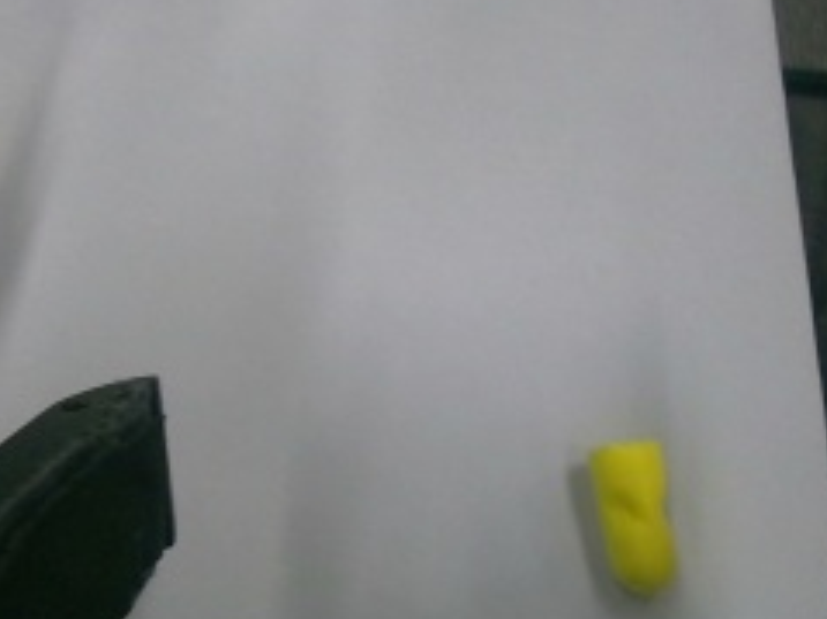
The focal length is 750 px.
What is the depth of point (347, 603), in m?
0.13
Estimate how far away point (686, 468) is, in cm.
14.1
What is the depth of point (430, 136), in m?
0.16
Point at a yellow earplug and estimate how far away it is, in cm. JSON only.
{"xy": [628, 465], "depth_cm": 12.8}
